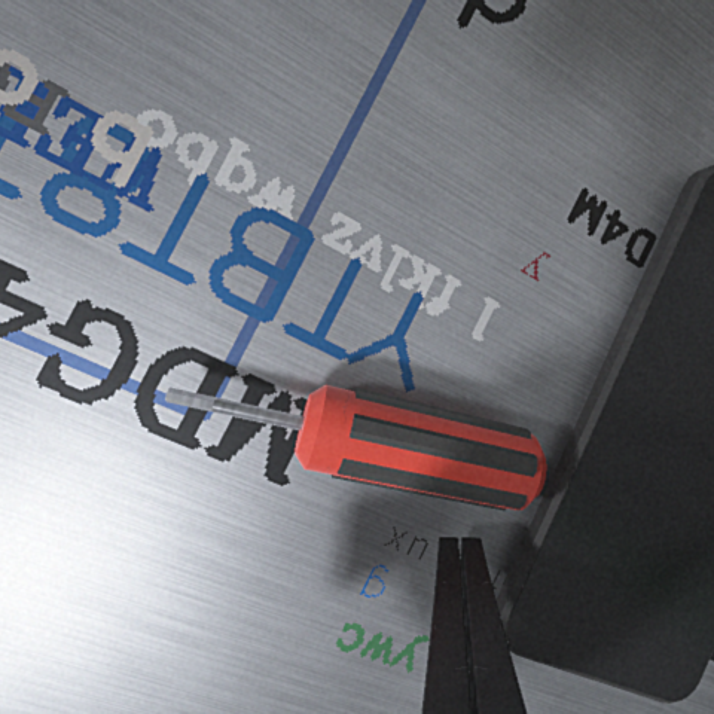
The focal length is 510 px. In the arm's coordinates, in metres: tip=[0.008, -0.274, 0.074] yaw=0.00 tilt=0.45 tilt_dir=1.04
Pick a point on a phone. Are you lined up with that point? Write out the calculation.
Phone: at (684, 441)
Where the gripper would land: (449, 533)
Offset right in the image ≈ 0.070 m
Offset up in the image ≈ 0.026 m
Image right, in the arm's axes = (cos(yaw), sin(yaw)) = (cos(0.00), sin(0.00)) = (1.000, 0.000)
Image up, in the arm's axes = (-sin(yaw), cos(yaw)) = (0.000, 1.000)
Move = offset right × image right + offset up × image up = 0.070 × (1.000, 0.000) + 0.026 × (0.000, 1.000) = (0.070, 0.026) m
New position = tip + move = (0.008, -0.274) + (0.070, 0.026) = (0.078, -0.248) m
Distance to move = √(0.070² + 0.026²) = 0.075 m
Lined up (within 0.02 m)? 0.075 ≥ 0.02, so no
